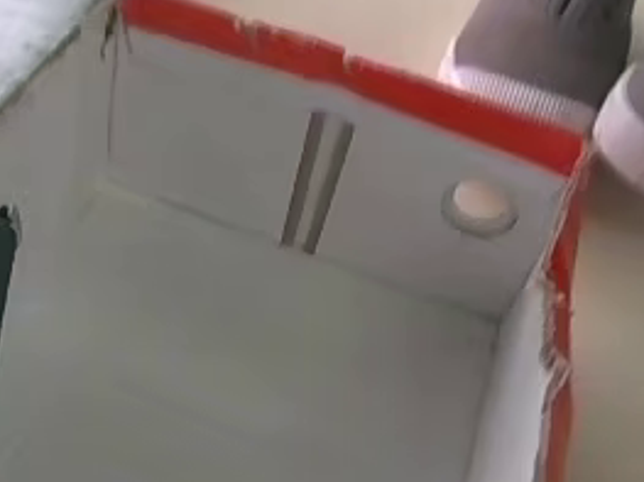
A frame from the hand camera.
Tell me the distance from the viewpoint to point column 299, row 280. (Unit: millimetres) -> 320 mm.
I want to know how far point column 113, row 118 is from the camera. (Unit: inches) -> 12.3 in.
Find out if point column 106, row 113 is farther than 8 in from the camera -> Yes.
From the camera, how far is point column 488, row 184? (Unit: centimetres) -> 28.7 cm.
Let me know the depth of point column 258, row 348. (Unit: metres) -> 0.299 m.
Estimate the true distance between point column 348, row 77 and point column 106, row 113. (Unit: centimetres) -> 8.2 cm.
